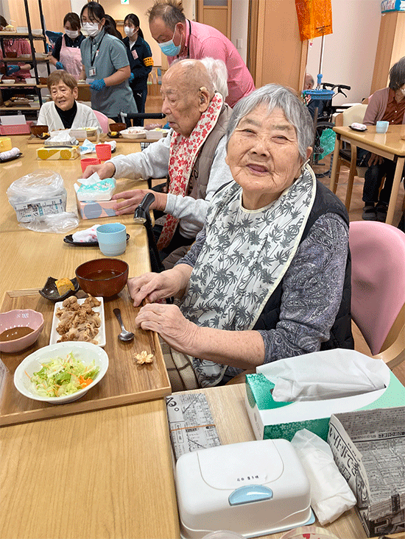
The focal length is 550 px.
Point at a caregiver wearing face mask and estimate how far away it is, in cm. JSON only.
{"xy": [138, 62], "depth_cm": 437.2}
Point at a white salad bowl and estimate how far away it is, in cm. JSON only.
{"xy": [51, 354], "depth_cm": 93.5}
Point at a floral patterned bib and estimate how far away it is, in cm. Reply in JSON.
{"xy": [244, 261], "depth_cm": 124.3}
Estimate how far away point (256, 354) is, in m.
1.102
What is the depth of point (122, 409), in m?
0.882
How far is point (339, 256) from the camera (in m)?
1.097
